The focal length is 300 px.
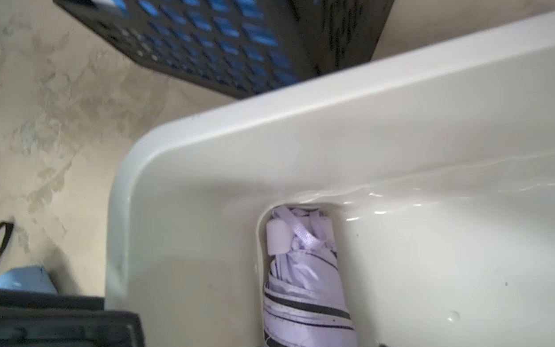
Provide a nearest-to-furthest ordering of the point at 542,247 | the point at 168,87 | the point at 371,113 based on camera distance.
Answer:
1. the point at 371,113
2. the point at 542,247
3. the point at 168,87

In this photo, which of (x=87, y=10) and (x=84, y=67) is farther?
(x=84, y=67)

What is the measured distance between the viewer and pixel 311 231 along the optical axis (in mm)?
203

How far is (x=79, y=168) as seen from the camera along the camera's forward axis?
1.241ft

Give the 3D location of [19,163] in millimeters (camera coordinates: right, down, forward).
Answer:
(-309, -9, 420)

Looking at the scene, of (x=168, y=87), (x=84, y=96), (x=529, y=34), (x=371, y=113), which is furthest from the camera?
(x=84, y=96)

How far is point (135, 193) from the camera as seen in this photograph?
14.6 cm

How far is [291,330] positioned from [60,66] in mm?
432

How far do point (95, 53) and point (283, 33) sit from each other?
1.127 feet

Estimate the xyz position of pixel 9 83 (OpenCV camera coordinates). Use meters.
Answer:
(-0.351, -0.108, 0.469)

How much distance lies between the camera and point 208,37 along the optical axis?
21.1 centimetres

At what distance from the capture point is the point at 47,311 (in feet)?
0.326

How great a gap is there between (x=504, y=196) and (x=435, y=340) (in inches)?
4.22

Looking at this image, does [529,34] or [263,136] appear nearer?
[529,34]

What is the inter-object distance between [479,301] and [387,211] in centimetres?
8.6

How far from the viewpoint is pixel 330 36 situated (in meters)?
0.186

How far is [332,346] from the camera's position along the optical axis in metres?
0.179

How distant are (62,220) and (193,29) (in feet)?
0.908

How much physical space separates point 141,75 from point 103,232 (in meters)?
0.168

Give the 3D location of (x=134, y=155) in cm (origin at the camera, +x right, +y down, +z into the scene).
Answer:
(-6.3, -0.7, 14.8)

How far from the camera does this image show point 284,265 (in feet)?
0.653

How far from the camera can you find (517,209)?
186 mm

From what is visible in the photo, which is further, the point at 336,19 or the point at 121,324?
the point at 336,19
